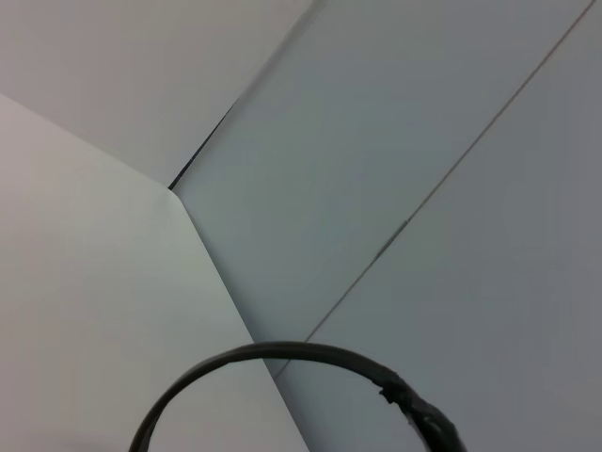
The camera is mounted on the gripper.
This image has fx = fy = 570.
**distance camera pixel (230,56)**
77.2 cm

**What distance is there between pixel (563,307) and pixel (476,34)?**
29.4 cm

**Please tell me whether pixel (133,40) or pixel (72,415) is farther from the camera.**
Pixel (133,40)

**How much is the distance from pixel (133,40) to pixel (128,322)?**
40.8 cm

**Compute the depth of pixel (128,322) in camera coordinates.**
45.6 cm

